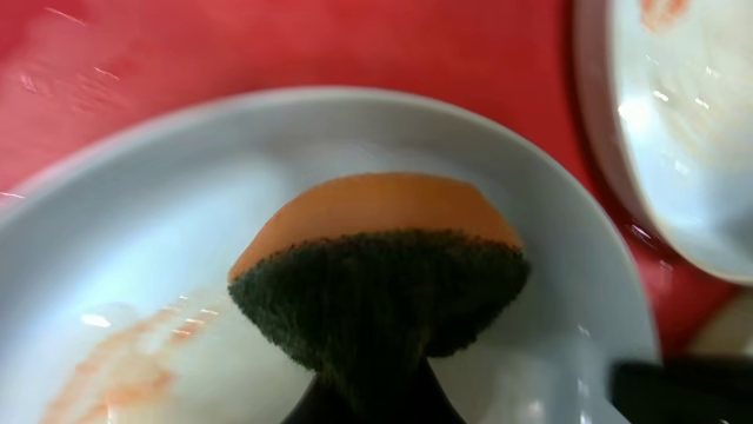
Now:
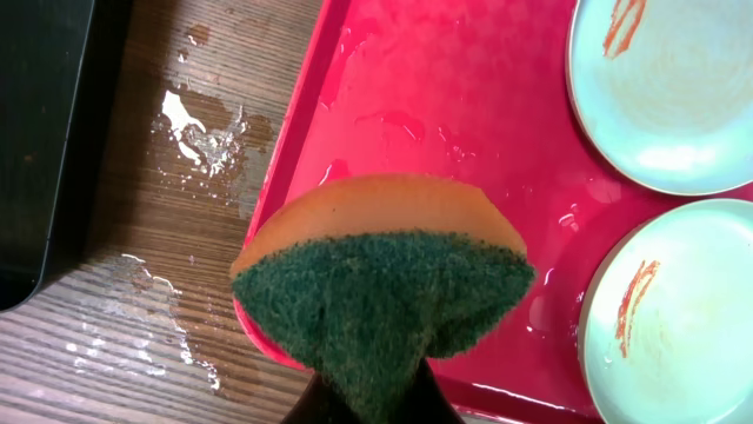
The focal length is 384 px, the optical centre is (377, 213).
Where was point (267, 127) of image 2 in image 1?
out of view
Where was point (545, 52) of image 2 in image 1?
[524, 31]
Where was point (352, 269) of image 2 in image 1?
moved
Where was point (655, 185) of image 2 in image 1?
[737, 266]
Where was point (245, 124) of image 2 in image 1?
out of view
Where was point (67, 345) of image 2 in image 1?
out of view
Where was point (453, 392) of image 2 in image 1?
out of view
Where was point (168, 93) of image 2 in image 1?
out of view
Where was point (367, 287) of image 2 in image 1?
moved
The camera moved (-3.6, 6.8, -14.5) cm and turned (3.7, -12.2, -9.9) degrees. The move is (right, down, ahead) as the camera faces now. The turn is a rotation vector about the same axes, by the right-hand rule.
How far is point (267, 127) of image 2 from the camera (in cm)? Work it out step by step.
Match in image 1: out of view, so can't triangulate
Depth by eye ≈ 23.1 cm
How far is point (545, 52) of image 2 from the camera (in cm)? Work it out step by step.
Match in image 1: (524, 31)
Lens distortion: small
Without the rotation = (524, 31) rotated by (-3.7, 12.2, 9.9) degrees = (653, 78)
Shift in x = 653 - 545 = 108 px
Pixels from centre = 653 - 377 = 276 px
Depth = (focal length · move right - pixels from centre · move ahead) / shift = (384 · (-3.6) - 276 · (-14.5)) / 108 = (-1382.4 - (-4002)) / 108 = 2619.6 / 108 = 24.3 cm
